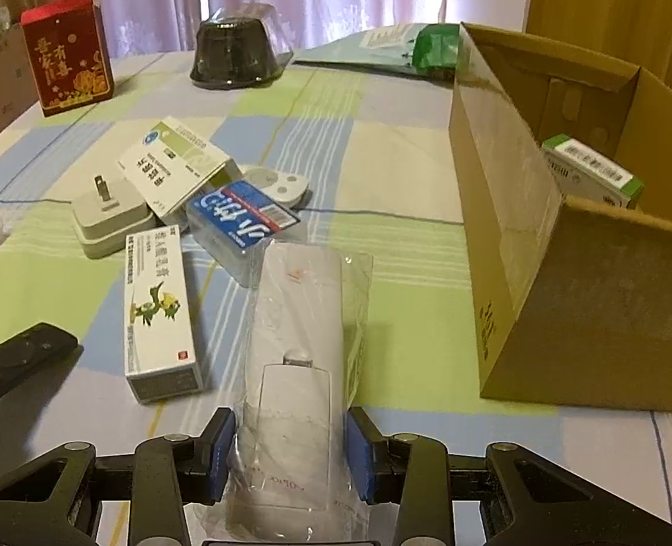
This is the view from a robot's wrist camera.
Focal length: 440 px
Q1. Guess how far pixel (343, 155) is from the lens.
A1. 42.2 centimetres

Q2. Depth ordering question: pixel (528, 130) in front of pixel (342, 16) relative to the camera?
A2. Yes

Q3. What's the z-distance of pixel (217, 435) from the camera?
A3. 10.8 centimetres

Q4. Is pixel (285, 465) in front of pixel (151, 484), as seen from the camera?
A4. No

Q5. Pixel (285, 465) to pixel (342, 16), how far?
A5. 153.7 centimetres

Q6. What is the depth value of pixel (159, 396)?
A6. 22.3 centimetres

